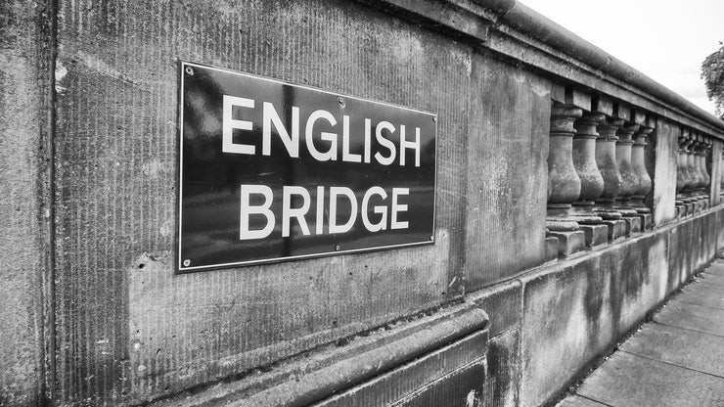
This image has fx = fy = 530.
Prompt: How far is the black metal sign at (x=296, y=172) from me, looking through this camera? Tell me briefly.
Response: About 123.5 cm.

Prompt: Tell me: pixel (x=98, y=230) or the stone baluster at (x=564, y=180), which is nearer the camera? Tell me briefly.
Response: Pixel (x=98, y=230) is closer to the camera.

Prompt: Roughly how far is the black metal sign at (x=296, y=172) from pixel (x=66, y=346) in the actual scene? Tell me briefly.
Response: Close to 57.8 cm.

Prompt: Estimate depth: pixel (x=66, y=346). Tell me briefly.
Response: 98.9 cm.

